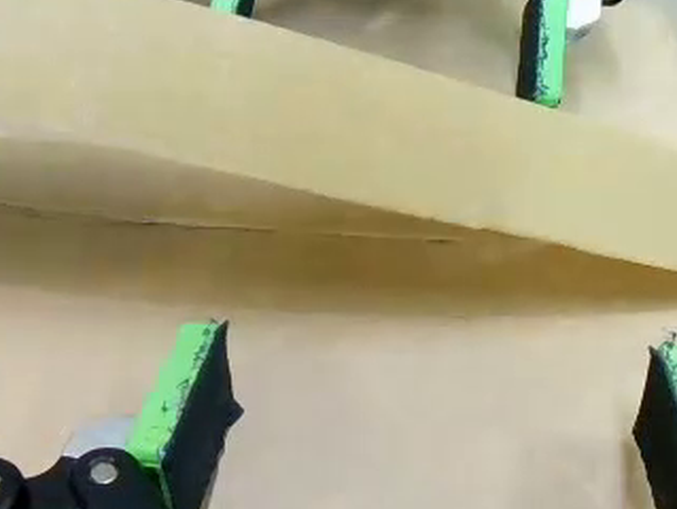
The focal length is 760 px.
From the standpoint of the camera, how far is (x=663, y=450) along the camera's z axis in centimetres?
13.2

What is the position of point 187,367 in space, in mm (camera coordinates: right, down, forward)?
(-27, 21, 135)

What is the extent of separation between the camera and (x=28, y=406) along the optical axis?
0.518 feet

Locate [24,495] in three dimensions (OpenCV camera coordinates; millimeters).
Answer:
(-46, 36, 103)

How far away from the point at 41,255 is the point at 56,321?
0.022 metres

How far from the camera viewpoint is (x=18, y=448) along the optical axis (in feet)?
0.488

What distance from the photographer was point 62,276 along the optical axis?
0.603 feet

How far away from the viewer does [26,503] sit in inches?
4.07

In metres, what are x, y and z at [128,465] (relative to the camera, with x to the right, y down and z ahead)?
(-0.031, 0.032, 0.109)

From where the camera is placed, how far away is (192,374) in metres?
0.133

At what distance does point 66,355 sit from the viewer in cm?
16.8

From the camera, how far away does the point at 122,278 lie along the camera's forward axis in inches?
7.28

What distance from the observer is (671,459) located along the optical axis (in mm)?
127
